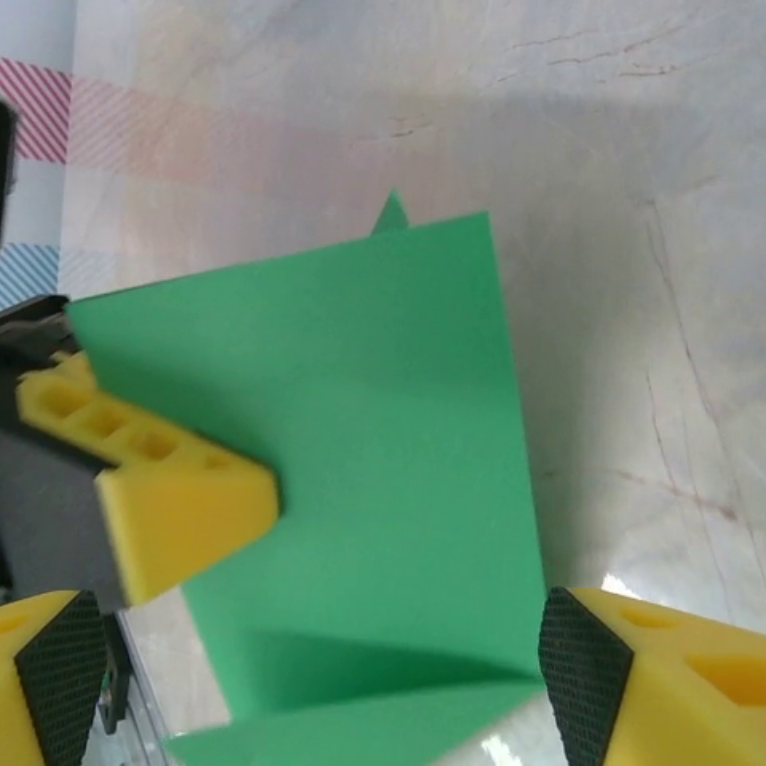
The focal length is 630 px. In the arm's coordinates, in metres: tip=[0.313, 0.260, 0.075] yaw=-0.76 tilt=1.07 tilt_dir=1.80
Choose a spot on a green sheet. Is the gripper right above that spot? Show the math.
Green sheet: pixel (348, 366)
Spot straight below the gripper: (591, 559)
Gap right in the image ≈ -0.024 m
Gap up in the image ≈ 0.040 m
Image right, in the arm's axes = (cos(yaw), sin(yaw)) = (cos(-0.76), sin(-0.76)) = (0.725, -0.689)
Image up, in the arm's axes = (-sin(yaw), cos(yaw)) = (0.689, 0.725)
Move = gap right * image right + gap up * image up = -0.024 * (0.725, -0.689) + 0.040 * (0.689, 0.725) = (0.010, 0.046) m
New position = tip + move = (0.313, 0.260) + (0.010, 0.046) = (0.323, 0.306) m
Length of the move = sqrt(0.010^2 + 0.046^2) = 0.047 m
Lined up (within 0.02 m)? 0.047 >= 0.02, so no
